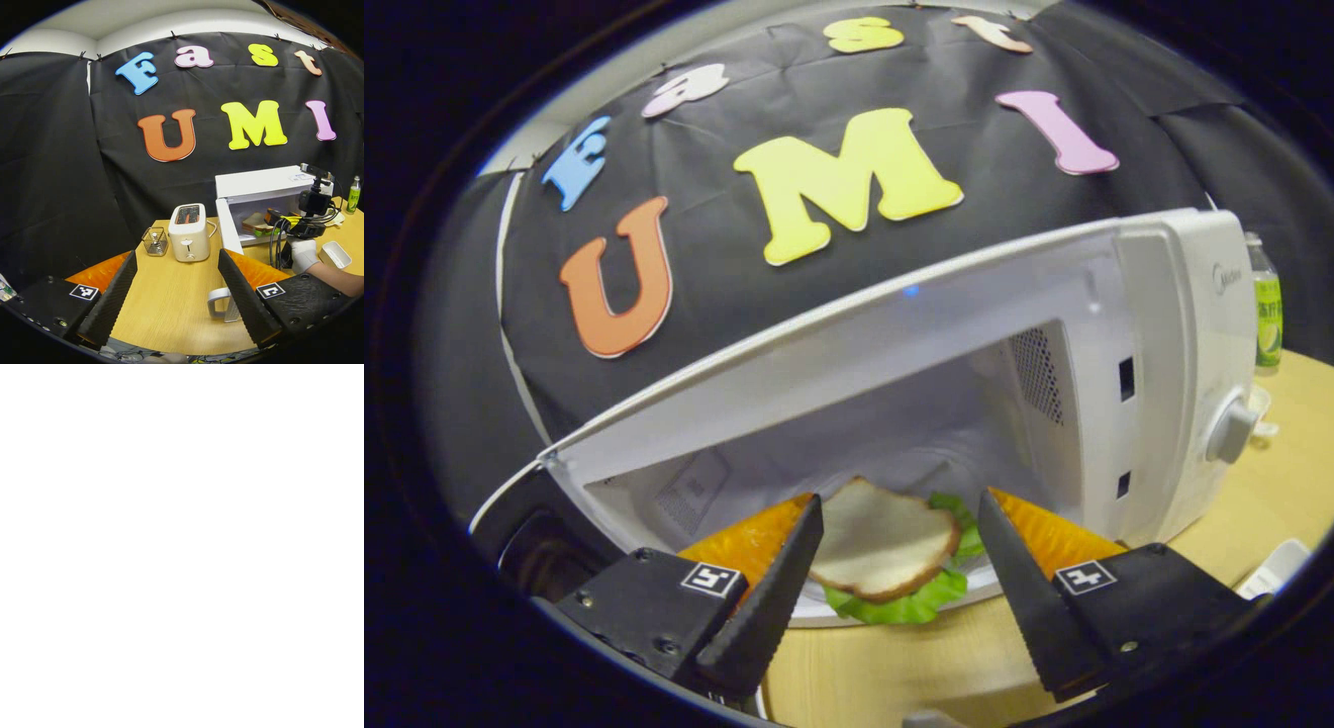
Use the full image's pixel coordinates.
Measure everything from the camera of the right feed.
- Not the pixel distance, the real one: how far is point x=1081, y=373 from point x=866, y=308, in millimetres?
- 89 millimetres.
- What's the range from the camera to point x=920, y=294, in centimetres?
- 9.5 centimetres.
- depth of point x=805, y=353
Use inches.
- 4.0 inches.
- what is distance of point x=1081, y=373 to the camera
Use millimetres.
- 104 millimetres.
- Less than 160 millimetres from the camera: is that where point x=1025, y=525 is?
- Yes.
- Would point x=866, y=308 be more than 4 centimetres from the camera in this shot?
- Yes.
